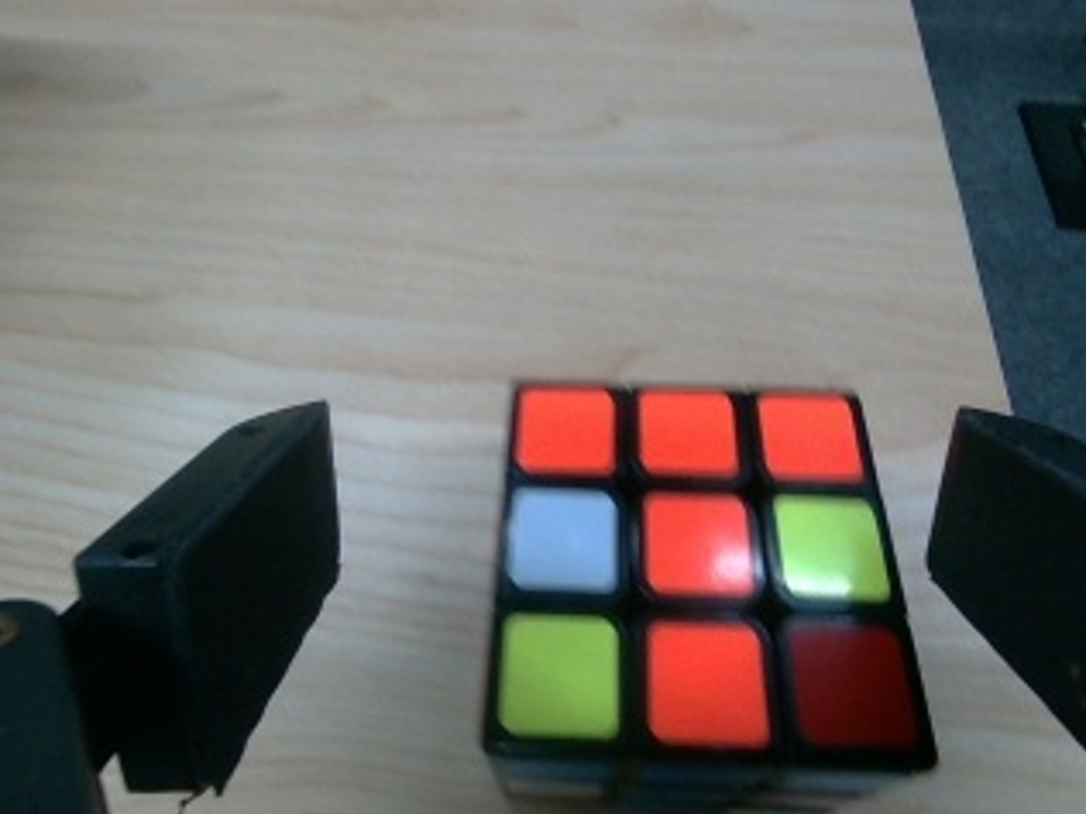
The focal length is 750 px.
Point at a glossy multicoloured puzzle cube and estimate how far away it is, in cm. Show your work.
Location: (702, 668)
Edges: (495, 593), (901, 601)
Size in pixels = sqrt((901 - 495)^2 + (601 - 593)^2) = 406 px
Actual size ≈ 5.1 cm
Distance from the camera = focal length * actual size / size in pixels = 750 * 5.1 / 406 = 9.4 cm
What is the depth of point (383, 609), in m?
0.158
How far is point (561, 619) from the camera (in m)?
0.098
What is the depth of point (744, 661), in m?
0.095
